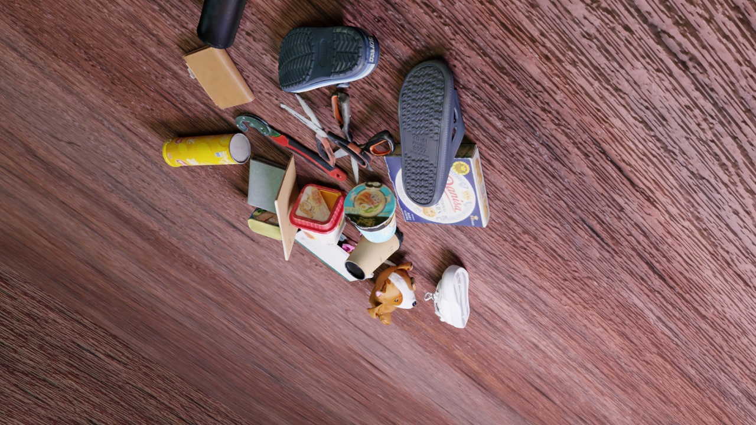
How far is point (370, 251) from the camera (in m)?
1.21
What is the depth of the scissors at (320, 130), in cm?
106.2
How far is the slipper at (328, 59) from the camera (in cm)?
92.9
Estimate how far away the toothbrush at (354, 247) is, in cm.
136.5
